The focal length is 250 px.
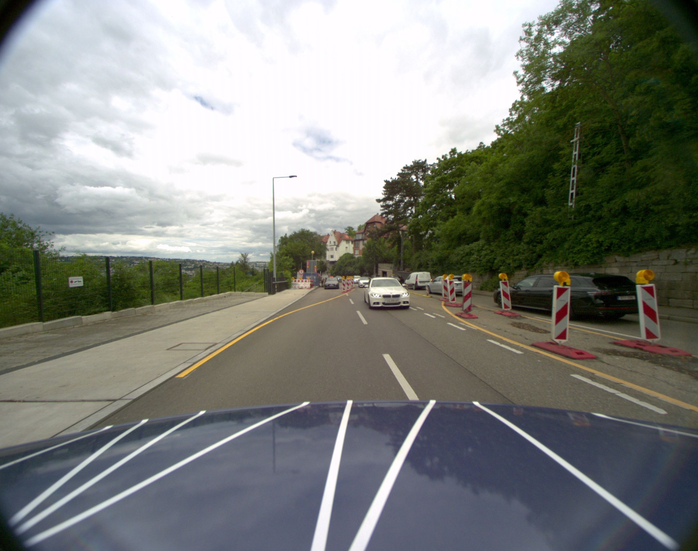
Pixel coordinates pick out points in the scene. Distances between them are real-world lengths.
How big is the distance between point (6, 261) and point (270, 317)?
8.51 metres

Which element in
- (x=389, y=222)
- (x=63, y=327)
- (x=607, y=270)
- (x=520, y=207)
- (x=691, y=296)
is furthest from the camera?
(x=389, y=222)

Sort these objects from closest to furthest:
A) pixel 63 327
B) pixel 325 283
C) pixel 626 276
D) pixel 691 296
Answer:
pixel 63 327 < pixel 691 296 < pixel 626 276 < pixel 325 283

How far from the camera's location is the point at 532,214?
46.3ft

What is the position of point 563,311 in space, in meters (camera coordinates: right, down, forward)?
(4.05, 0.63, 4.65)

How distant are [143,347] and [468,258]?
70.4 ft

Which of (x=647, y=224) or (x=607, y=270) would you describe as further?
(x=607, y=270)

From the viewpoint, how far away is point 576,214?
38.1 ft

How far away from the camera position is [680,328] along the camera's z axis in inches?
271

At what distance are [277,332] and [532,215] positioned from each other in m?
16.4

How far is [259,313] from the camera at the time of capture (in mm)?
11098

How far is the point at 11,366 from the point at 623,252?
1824cm

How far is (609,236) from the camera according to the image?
1028cm

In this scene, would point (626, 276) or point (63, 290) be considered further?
point (626, 276)

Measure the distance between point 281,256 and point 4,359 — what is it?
29755 mm

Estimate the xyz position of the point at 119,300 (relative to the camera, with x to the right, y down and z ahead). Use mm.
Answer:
(-8824, 836, 9356)

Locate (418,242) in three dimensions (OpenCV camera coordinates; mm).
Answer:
(12523, -6530, 45119)

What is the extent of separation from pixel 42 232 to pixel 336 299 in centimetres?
1751

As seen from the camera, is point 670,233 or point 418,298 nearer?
point 670,233

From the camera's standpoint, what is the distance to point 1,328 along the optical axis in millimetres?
6192

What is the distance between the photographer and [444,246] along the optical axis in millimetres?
27084

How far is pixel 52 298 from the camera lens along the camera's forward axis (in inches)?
309

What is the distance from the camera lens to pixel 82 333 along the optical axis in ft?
23.3
